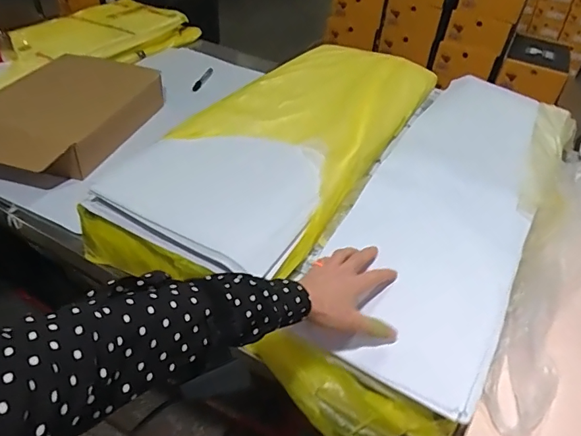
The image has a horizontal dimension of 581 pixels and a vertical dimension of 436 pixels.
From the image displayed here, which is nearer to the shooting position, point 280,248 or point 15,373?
point 15,373

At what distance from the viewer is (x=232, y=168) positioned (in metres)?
0.757

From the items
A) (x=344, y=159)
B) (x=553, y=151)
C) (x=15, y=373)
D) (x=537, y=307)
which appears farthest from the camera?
(x=553, y=151)

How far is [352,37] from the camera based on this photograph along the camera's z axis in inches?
83.23

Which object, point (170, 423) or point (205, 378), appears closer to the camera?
point (205, 378)

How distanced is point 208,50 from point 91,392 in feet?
5.489

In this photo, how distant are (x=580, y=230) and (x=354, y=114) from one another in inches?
18.01

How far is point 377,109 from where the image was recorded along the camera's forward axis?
97.9 centimetres

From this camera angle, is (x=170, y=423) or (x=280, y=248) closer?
(x=280, y=248)

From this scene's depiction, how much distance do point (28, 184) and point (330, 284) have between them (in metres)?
0.681

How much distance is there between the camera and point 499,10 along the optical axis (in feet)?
5.729

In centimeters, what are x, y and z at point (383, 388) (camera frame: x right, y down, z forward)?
(11.4, 20.8, 56.0)

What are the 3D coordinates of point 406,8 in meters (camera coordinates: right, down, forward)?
(0.482, -0.868, 1.905)

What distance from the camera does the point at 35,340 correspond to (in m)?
0.286

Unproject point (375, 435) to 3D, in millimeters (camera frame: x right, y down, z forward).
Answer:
(106, 271, 571)

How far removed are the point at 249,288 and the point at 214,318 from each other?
0.055 metres

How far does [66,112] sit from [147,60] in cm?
57.0

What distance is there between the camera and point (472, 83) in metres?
1.239

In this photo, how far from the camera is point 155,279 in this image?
1.317ft

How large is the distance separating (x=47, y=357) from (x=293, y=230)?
17.34 inches

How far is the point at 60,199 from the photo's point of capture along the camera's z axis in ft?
3.059

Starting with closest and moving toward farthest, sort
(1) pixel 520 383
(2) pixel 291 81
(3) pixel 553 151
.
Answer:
1. (1) pixel 520 383
2. (3) pixel 553 151
3. (2) pixel 291 81

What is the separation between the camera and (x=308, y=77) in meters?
1.091
